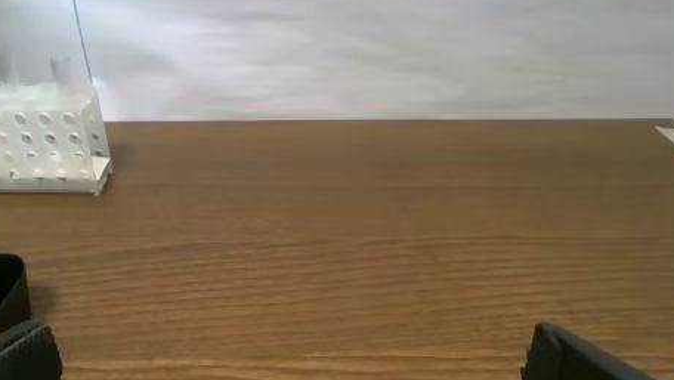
Question: what depth is the spot at <572, 3> at
Answer: Its depth is about 23.9 in.

Question: In three-dimensional space, how far apart are the spot at <572, 3> and the spot at <504, 228>?
Answer: I'd say 12.8 in.

Question: Determine whether the spot at <603, 272> or the spot at <531, 185> is closer to the camera.
Answer: Should be the spot at <603, 272>.

Question: How far apart, point to point, are the spot at <343, 175> and the spot at <603, 272>?
Answer: My estimate is 9.8 in.

